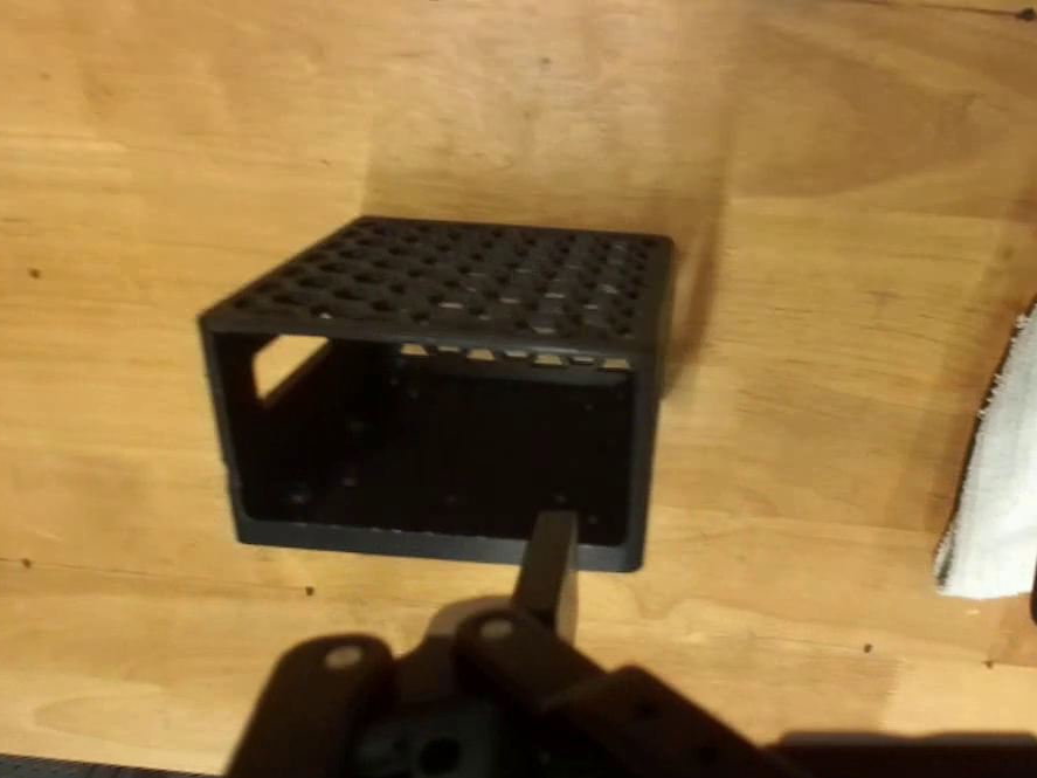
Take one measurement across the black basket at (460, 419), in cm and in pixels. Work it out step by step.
Actual span ≈ 13.3 cm
Edges: (209, 375), (657, 404)
Span in the image = √((657 - 209)² + (404 - 375)²) = 449 px
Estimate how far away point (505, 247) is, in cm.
32.9
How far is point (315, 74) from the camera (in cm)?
34.2
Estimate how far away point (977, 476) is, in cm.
38.6
